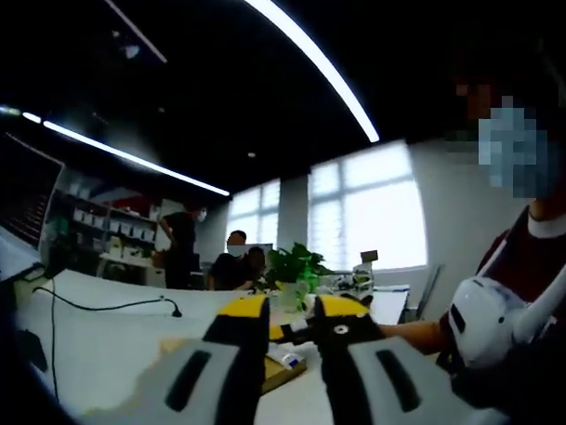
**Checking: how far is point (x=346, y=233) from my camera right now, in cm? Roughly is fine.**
262 centimeters

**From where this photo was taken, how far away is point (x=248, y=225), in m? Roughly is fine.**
4.11 meters

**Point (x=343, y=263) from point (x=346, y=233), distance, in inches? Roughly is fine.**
17 inches

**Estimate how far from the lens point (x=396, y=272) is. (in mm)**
1996 millimeters

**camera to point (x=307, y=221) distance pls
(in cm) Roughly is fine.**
312 centimeters

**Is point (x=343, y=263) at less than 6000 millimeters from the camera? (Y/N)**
Y

